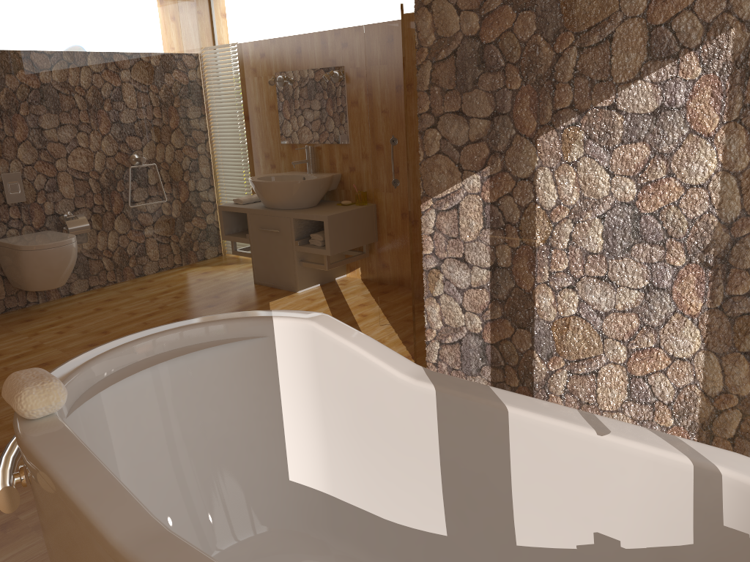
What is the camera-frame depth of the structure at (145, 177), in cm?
500.9
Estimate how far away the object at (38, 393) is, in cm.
136.8
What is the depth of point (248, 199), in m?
4.934
